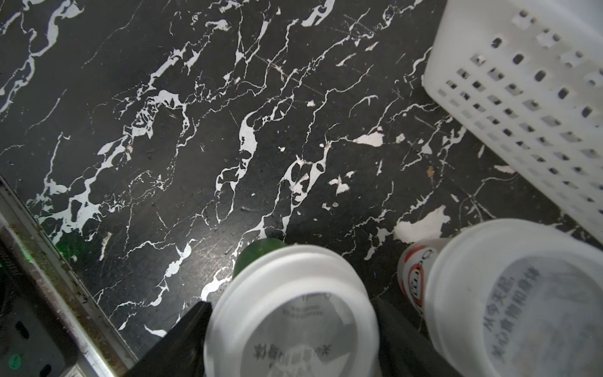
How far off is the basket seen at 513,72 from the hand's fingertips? About 142 millimeters
